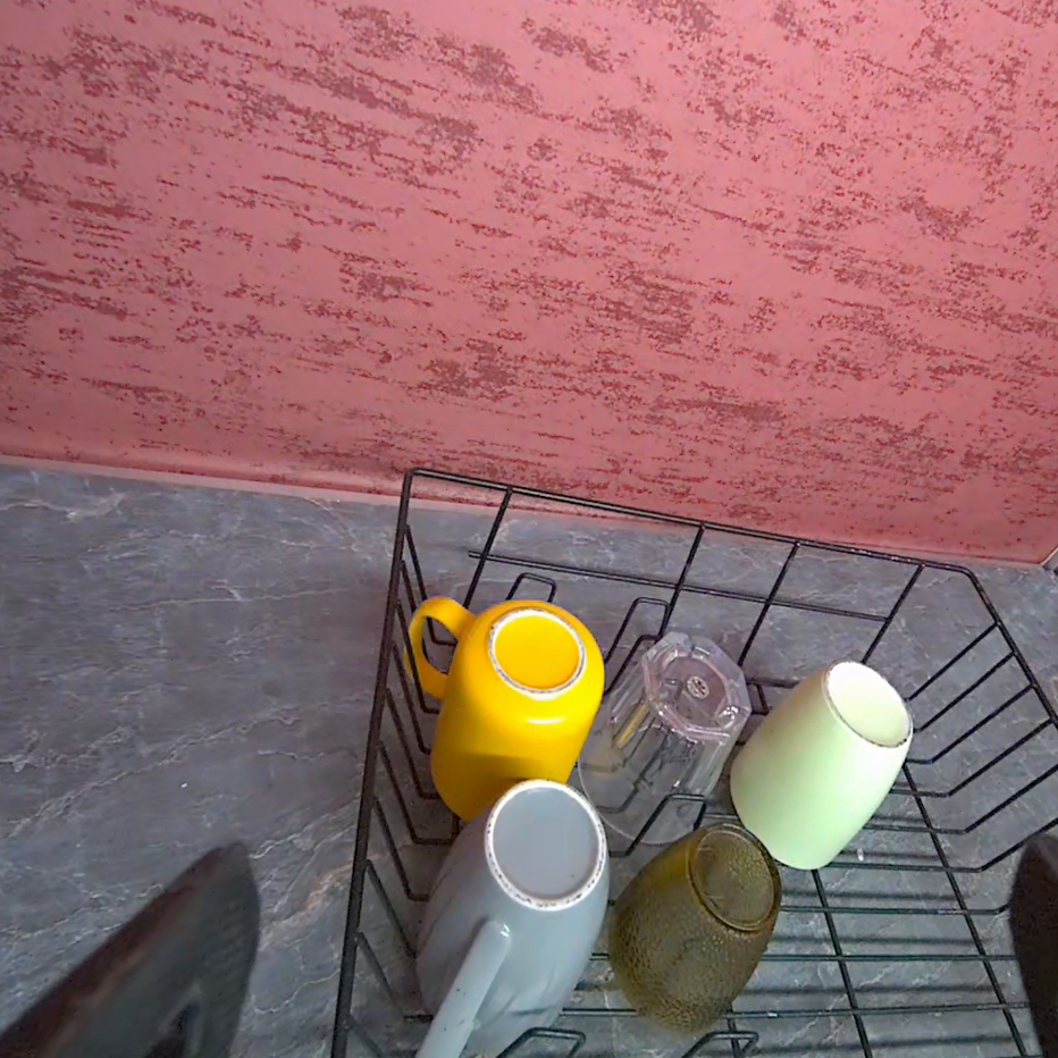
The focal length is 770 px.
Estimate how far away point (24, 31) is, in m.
0.393
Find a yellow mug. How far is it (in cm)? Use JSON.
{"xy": [522, 686], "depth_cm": 37.6}
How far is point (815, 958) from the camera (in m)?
0.457
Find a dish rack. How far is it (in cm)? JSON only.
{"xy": [879, 1026], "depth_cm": 44.7}
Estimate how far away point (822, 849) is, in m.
0.463
